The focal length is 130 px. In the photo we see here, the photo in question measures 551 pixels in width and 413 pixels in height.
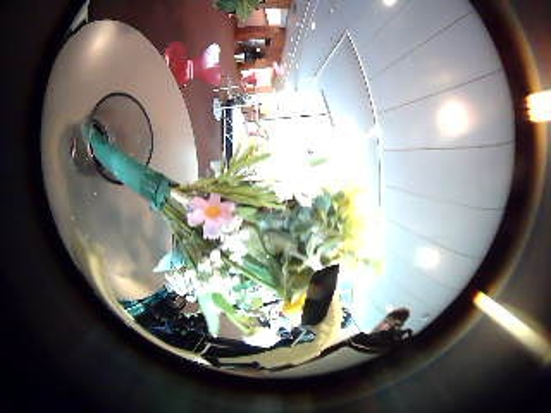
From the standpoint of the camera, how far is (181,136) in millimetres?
567

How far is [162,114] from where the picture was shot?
43.1 cm

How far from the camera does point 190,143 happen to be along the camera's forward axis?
64.0 centimetres

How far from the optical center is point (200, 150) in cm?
213.3
